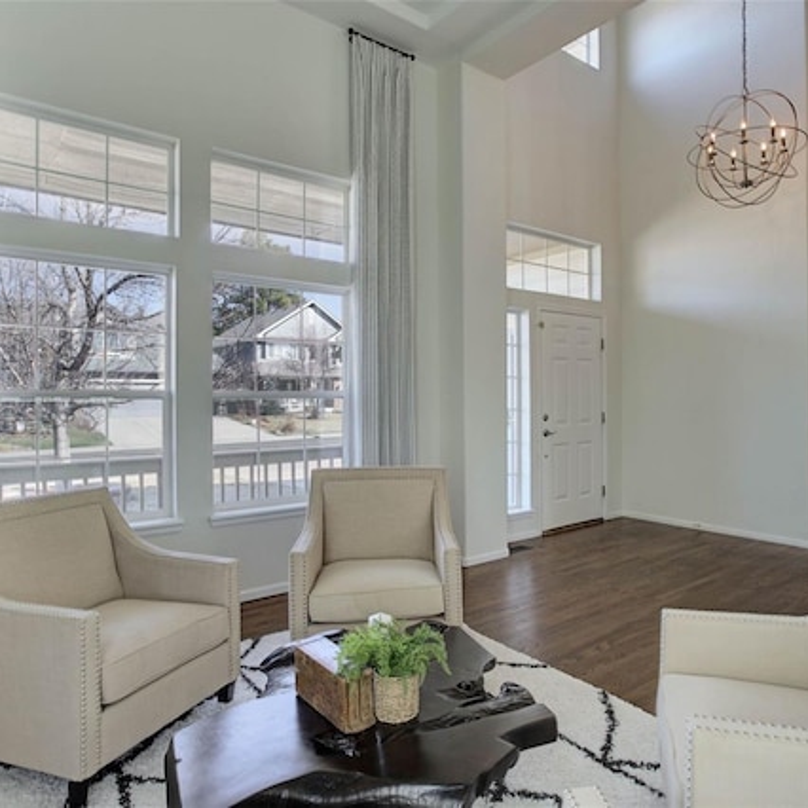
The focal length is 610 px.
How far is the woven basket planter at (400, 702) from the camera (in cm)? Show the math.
Edge pixels: (397, 676), (397, 725)
Physical size ≈ 12.6 cm
Size in pixels = 725 − 676 = 49 px
Distance = focal length × physical size / size in pixels = 610 × 12.6 / 49 = 156.9 cm
